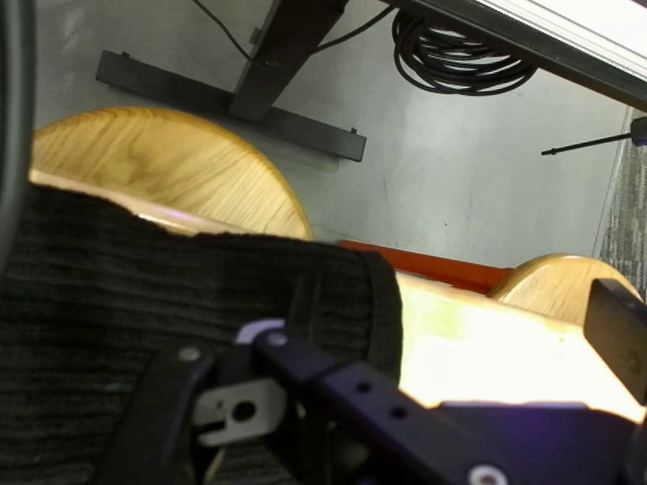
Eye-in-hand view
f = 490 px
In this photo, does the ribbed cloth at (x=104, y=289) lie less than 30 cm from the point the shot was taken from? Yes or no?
Yes
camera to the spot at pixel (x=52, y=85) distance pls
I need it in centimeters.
That's 110.3 cm.
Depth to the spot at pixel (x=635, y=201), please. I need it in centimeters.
Maybe 168.0 cm.
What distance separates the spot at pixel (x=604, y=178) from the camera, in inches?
The spot at pixel (x=604, y=178) sits about 62.1 in away.
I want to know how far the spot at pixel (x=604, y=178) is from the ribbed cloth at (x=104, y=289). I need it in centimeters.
It comes to 175.5 cm.
